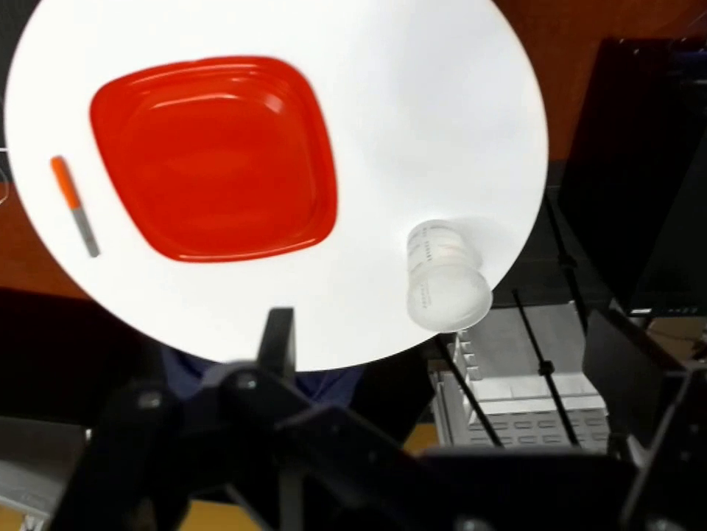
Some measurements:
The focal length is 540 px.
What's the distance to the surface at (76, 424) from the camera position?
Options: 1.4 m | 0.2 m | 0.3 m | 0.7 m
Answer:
1.4 m
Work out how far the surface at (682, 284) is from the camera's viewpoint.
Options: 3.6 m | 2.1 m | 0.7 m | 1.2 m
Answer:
1.2 m
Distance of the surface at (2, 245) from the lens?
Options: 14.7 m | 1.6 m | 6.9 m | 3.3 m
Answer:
1.6 m
